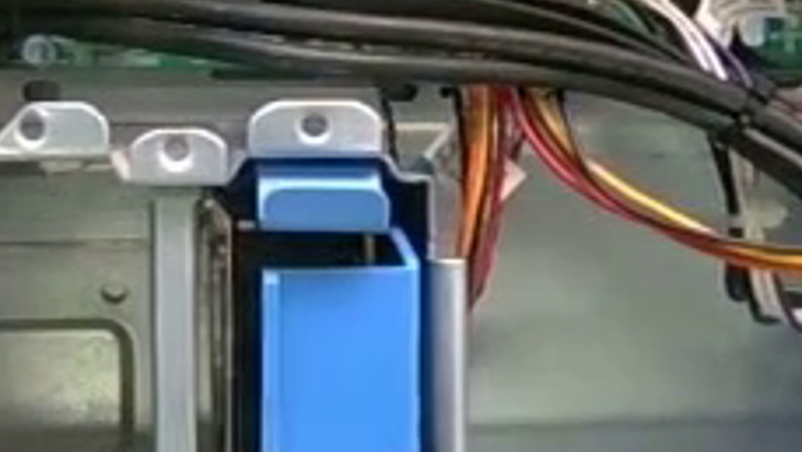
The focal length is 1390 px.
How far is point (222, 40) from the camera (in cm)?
24.9
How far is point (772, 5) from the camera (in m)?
0.313
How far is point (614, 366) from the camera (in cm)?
34.5
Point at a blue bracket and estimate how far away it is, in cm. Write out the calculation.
Location: (344, 327)
Edges: (262, 319), (423, 317)
Apparent size = sqrt((423 - 262)^2 + (319 - 317)^2) = 161 px
True size ≈ 2.1 cm
Distance from the camera = focal length * true size / apparent size = 1390 * 2.1 / 161 = 18.1 cm
